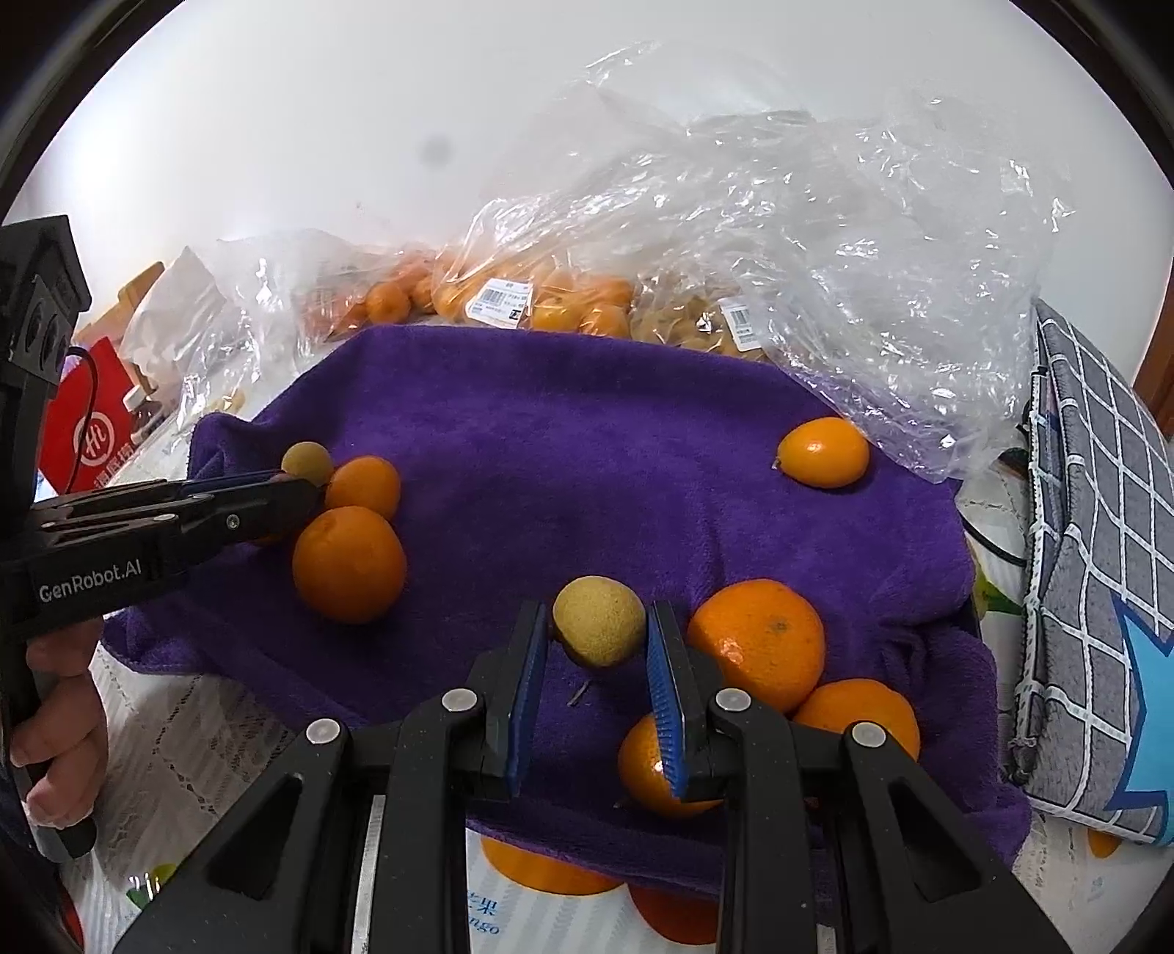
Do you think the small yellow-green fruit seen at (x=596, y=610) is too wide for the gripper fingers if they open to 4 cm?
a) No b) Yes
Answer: a
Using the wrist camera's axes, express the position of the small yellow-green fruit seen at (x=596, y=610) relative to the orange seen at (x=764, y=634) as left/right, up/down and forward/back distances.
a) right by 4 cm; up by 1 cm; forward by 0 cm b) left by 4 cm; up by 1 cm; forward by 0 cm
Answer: b
